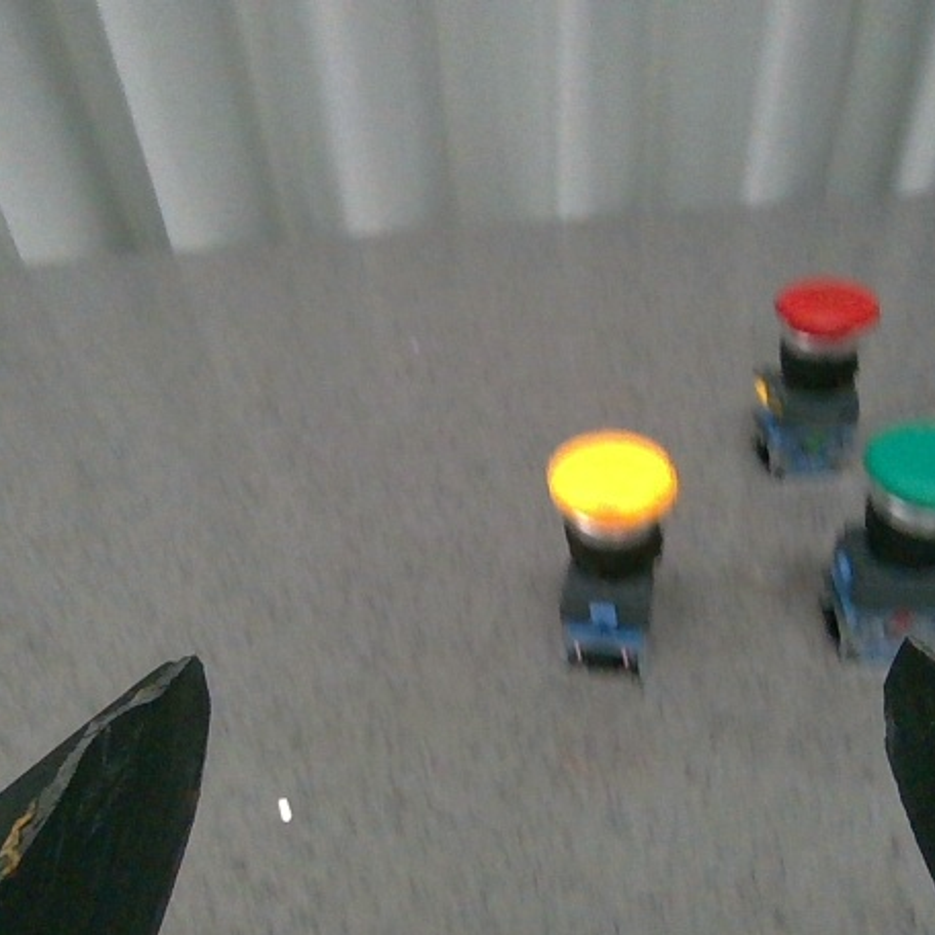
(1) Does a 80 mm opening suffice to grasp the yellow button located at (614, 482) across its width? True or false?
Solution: true
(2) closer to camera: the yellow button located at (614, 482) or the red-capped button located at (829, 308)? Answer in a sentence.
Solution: The yellow button is the nearer one.
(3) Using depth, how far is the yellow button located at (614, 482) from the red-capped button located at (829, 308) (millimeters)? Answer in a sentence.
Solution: That's roughly 136 mm.
